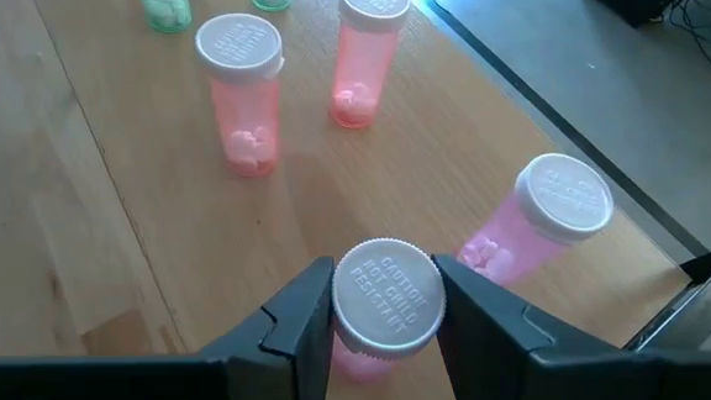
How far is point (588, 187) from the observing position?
11.3cm

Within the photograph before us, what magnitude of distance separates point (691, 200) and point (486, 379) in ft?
6.598

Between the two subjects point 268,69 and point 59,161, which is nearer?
point 268,69

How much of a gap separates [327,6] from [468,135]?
0.118m

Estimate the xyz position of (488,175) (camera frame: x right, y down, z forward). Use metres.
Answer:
(0.064, -0.012, 0.193)

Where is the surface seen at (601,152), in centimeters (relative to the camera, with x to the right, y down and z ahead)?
(100.3, -19.4, 163.5)

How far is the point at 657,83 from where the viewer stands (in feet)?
6.386

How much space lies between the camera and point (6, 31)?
38.0 centimetres

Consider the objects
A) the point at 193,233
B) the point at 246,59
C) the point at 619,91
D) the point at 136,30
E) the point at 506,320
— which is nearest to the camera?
the point at 506,320

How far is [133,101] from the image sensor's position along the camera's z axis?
0.596 ft

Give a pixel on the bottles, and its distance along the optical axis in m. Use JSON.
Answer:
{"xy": [241, 91], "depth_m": 0.128}

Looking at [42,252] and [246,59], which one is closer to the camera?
[246,59]

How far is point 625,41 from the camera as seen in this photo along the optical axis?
6.830ft

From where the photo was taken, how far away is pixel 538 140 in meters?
0.209

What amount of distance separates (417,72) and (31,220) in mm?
300

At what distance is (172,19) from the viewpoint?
8.01 inches

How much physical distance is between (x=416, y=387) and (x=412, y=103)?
0.136 meters

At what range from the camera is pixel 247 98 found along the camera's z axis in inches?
5.17
